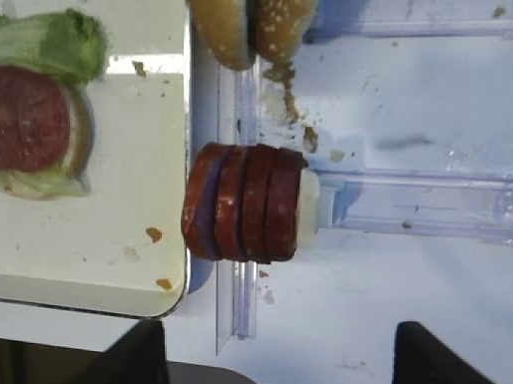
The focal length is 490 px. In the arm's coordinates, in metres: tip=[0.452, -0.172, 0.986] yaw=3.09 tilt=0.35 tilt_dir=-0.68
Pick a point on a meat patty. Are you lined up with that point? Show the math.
Meat patty: at (13, 109)
Going straight down, the gripper lands at: (362, 230)
Gap right in the picture ≈ -0.200 m
Gap up in the picture ≈ 0.068 m
Picture right, in the arm's axes = (cos(yaw), sin(yaw)) = (cos(3.09), sin(3.09)) = (-0.999, 0.052)
Picture up, in the arm's axes = (-sin(yaw), cos(yaw)) = (-0.052, -0.999)
Move = gap right × picture right + gap up × picture up = -0.200 × (-0.999, 0.052) + 0.068 × (-0.052, -0.999) = (0.196, -0.078) m
New position = tip + move = (0.452, -0.172) + (0.196, -0.078) = (0.648, -0.250) m
Length of the move = √(0.196² + (-0.078)²) = 0.211 m
Lined up (within 0.02 m)? 0.211 ≥ 0.02, so no
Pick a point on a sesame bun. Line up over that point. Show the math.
Sesame bun: at (283, 20)
Going straight down, the gripper lands at: (362, 230)
Gap right in the picture ≈ -0.026 m
Gap up in the picture ≈ 0.100 m
Picture right, in the arm's axes = (cos(yaw), sin(yaw)) = (cos(3.09), sin(3.09)) = (-0.999, 0.052)
Picture up, in the arm's axes = (-sin(yaw), cos(yaw)) = (-0.052, -0.999)
Move = gap right × picture right + gap up × picture up = -0.026 × (-0.999, 0.052) + 0.100 × (-0.052, -0.999) = (0.021, -0.101) m
New position = tip + move = (0.452, -0.172) + (0.021, -0.101) = (0.473, -0.273) m
Length of the move = √(0.021² + (-0.101)²) = 0.103 m
Lined up before the move (within 0.02 m)? 0.103 ≥ 0.02, so no
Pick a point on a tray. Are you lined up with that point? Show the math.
Tray: at (77, 253)
Going straight down, the gripper lands at: (362, 230)
Gap right in the picture ≈ -0.186 m
Gap up in the picture ≈ -0.025 m
Picture right, in the arm's axes = (cos(yaw), sin(yaw)) = (cos(3.09), sin(3.09)) = (-0.999, 0.052)
Picture up, in the arm's axes = (-sin(yaw), cos(yaw)) = (-0.052, -0.999)
Move = gap right × picture right + gap up × picture up = -0.186 × (-0.999, 0.052) + (-0.025) × (-0.052, -0.999) = (0.187, 0.015) m
New position = tip + move = (0.452, -0.172) + (0.187, 0.015) = (0.639, -0.157) m
Length of the move = √(0.187² + 0.015²) = 0.188 m
Lined up (within 0.02 m)? 0.188 ≥ 0.02, so no
